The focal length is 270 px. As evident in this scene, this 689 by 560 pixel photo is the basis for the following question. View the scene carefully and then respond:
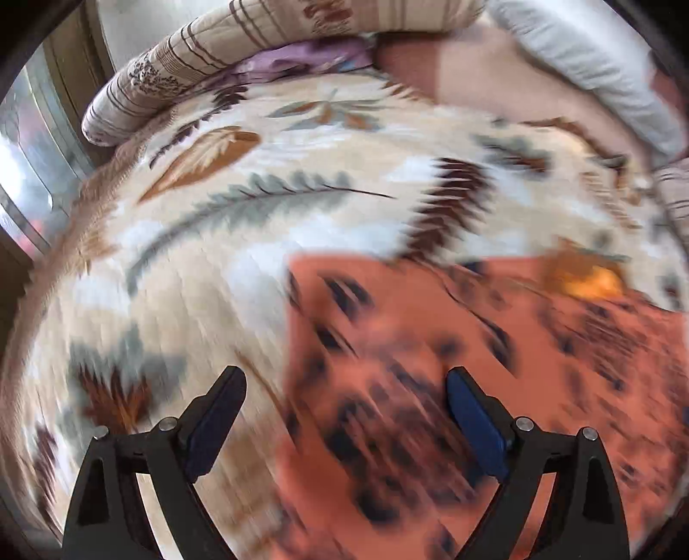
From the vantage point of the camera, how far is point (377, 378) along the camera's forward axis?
4.35 inches

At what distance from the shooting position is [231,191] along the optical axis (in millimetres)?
219

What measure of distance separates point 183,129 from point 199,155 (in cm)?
13.7

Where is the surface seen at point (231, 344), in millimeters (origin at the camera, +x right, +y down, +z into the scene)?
(-69, 30, 151)

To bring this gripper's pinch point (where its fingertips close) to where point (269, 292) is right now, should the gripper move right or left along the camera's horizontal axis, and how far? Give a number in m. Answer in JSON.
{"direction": "left", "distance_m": 0.048}

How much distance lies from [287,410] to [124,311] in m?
0.168

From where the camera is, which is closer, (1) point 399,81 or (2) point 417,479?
(2) point 417,479

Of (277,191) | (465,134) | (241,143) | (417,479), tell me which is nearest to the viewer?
(417,479)

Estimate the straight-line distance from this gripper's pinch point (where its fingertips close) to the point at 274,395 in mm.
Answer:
44

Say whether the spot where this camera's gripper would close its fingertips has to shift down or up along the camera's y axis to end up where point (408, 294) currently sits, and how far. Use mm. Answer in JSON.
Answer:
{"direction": "up", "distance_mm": 36}

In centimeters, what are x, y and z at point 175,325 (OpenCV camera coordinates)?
(-11.6, 2.0, 15.6)

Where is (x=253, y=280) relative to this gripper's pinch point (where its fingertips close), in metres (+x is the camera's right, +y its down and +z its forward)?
(-0.061, -0.045, 0.043)

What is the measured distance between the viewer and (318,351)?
0.117 metres

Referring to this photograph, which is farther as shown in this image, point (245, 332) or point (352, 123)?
point (352, 123)

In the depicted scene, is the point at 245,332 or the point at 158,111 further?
the point at 158,111

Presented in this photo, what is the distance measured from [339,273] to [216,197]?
0.172 metres

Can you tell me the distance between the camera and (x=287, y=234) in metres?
0.193

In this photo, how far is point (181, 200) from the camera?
0.725ft

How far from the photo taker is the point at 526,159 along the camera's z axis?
26.4 cm

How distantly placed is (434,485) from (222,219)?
0.767ft

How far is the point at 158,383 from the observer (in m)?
0.134

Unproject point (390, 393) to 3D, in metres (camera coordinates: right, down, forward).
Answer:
(0.020, 0.042, 0.107)

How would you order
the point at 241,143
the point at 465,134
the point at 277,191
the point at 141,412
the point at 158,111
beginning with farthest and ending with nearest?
the point at 158,111 → the point at 465,134 → the point at 241,143 → the point at 277,191 → the point at 141,412

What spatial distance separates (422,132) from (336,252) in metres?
0.219

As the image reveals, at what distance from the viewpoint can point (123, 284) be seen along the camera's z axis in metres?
0.175

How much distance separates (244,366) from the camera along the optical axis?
0.144 m

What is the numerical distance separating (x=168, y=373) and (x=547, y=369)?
0.232 metres
